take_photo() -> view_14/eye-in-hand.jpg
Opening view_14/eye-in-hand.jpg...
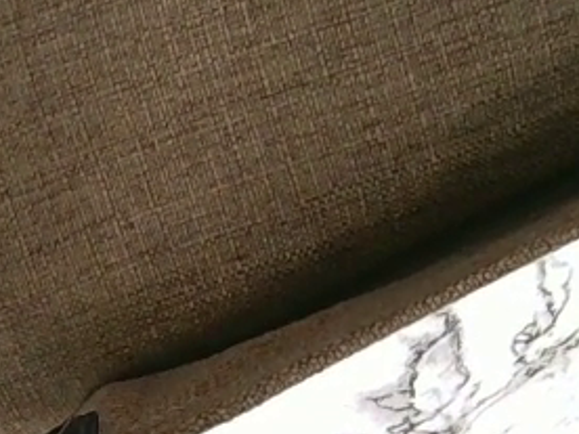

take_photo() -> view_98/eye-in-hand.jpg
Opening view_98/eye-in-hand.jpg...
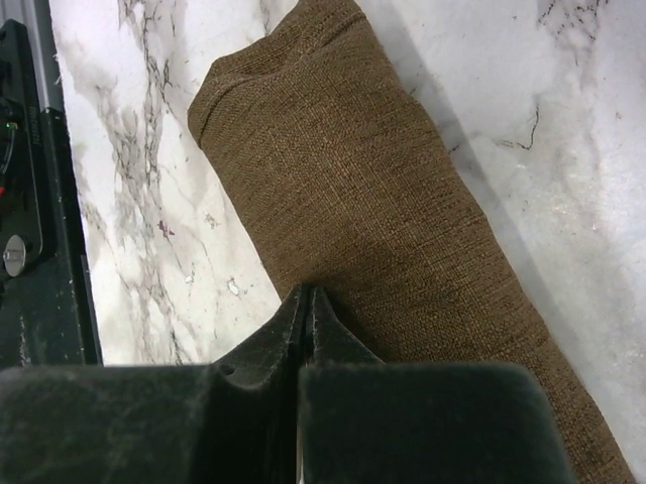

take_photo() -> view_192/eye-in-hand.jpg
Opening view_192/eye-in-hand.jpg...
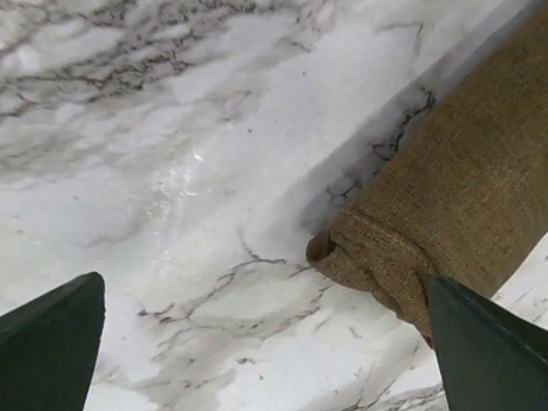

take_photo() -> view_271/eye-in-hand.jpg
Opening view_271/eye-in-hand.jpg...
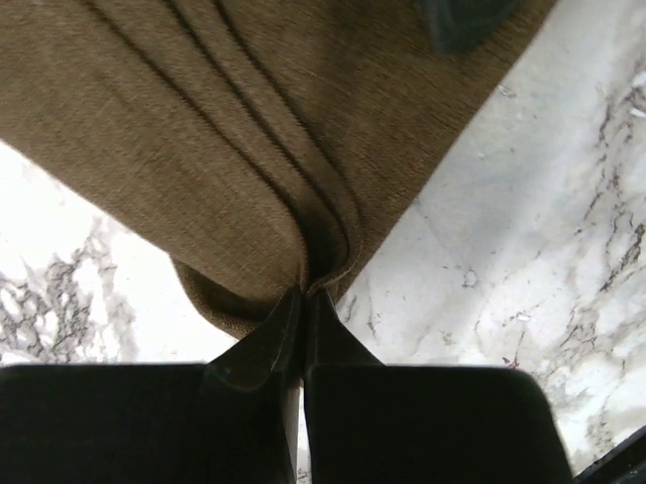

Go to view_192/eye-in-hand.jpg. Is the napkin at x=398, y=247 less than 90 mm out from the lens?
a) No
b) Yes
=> a)
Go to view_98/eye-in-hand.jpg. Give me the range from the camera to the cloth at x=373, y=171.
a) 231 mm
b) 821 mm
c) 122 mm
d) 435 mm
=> c)
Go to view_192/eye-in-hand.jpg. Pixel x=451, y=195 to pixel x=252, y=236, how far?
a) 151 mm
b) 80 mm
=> b)
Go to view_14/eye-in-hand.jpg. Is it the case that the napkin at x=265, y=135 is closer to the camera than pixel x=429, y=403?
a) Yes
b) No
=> a)
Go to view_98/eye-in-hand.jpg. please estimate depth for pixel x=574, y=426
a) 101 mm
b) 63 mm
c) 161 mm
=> a)
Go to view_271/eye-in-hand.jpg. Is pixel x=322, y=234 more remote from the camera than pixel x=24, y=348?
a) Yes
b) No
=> b)
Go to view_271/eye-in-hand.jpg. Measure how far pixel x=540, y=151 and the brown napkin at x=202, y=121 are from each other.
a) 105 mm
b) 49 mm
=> a)
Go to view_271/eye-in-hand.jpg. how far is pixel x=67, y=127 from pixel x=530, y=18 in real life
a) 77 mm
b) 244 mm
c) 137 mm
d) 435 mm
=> c)
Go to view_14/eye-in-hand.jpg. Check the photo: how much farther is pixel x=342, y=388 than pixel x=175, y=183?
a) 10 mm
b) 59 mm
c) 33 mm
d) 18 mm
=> b)
